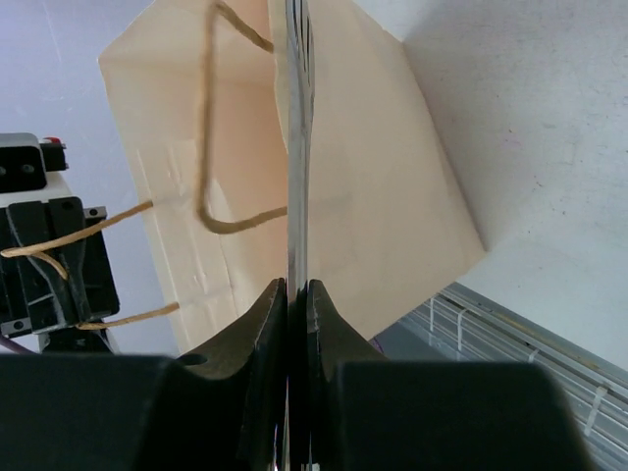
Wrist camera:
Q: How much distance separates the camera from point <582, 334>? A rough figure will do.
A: About 15 in from the camera.
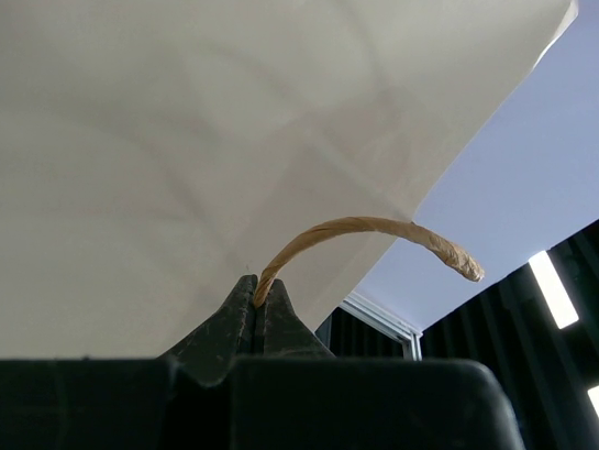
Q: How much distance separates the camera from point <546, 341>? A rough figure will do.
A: About 90 in from the camera.
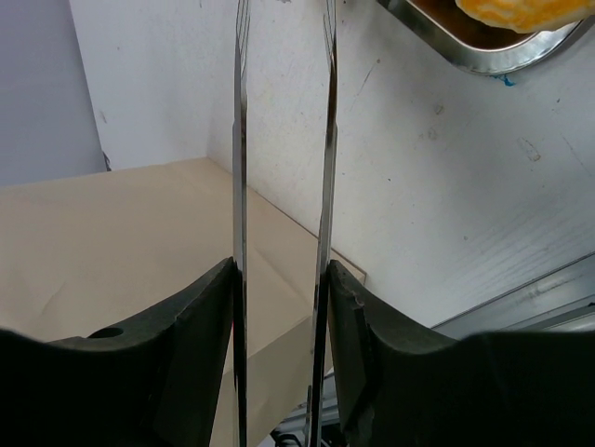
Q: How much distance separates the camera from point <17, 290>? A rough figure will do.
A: About 10 in from the camera.
